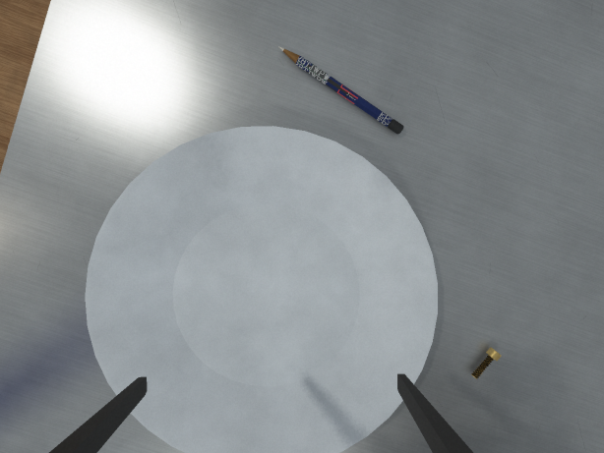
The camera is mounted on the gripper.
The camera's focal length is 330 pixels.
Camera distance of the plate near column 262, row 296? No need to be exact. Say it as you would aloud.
ten inches
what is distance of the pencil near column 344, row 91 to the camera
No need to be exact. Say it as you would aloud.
nine inches
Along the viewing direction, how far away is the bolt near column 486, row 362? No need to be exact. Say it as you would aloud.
ten inches
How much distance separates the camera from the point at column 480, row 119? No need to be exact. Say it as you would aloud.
ten inches
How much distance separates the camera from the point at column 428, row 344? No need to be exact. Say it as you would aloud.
nine inches
